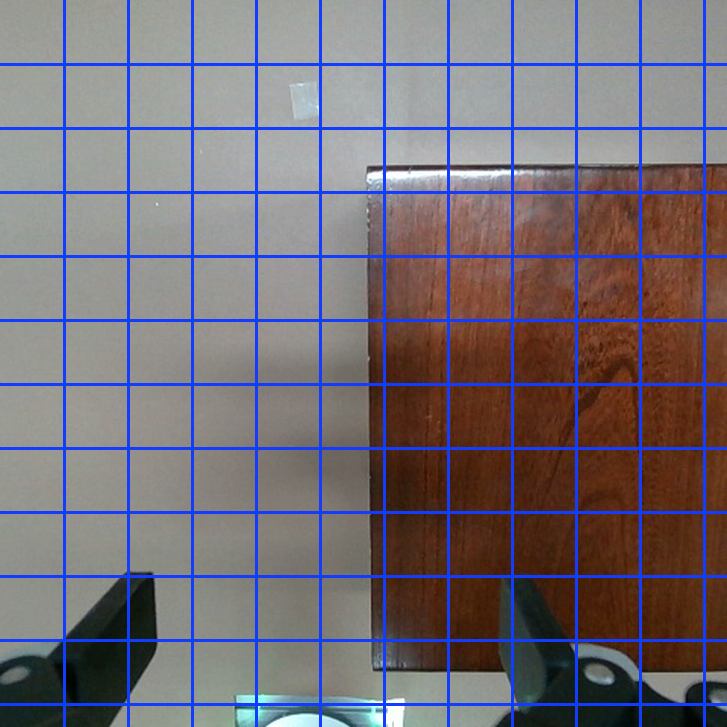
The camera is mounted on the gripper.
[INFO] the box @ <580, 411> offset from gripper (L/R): Right 146 mm
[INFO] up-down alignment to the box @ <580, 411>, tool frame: Up 18 mm
